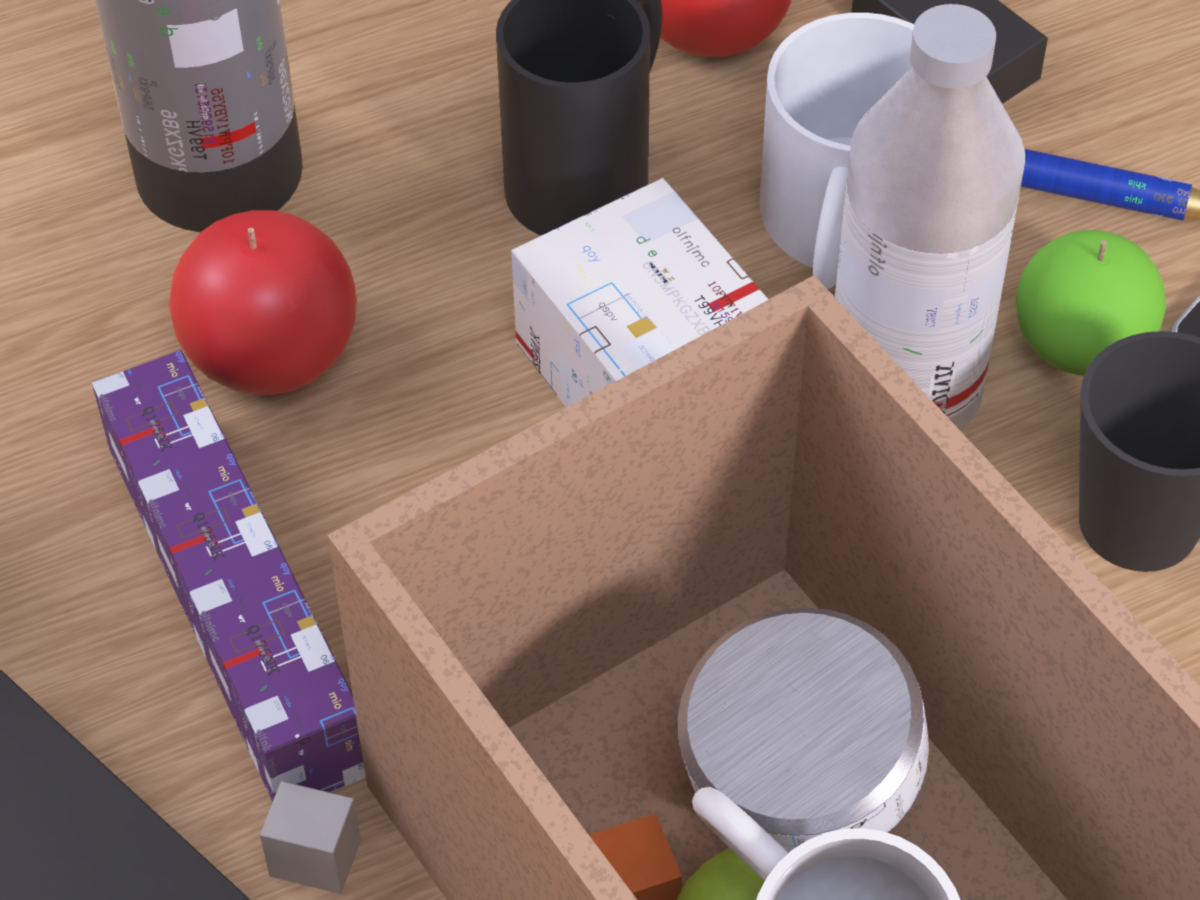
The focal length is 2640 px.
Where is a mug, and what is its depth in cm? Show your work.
Location: (576, 123)
Opposite edges: (500, 118), (648, 118)
Span in pixels = 648 - 500 = 148 px
Real span ≈ 6.3 cm
Depth = focal length · real span / span in pixels = 2640 · 6.3 / 148 = 112.4 cm
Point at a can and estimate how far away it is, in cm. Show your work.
Location: (806, 725)
Opposite edges: (681, 752), (922, 703)
Span in pixels = √((922 - 681)² + (752 - 703)²) = 246 px
Real span ≈ 8.4 cm
Depth = focal length · real span / span in pixels = 2640 · 8.4 / 246 = 90.1 cm
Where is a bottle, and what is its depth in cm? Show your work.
Location: (934, 211)
Opposite edges: (845, 197), (1013, 226)
Span in pixels = √((1013 - 845)² + (226 - 197)²) = 170 px
Real span ≈ 6.5 cm
Depth = focal length · real span / span in pixels = 2640 · 6.5 / 170 = 100.9 cm
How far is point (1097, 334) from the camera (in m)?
1.08
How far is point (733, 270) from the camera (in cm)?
107.8
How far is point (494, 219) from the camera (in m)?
1.18
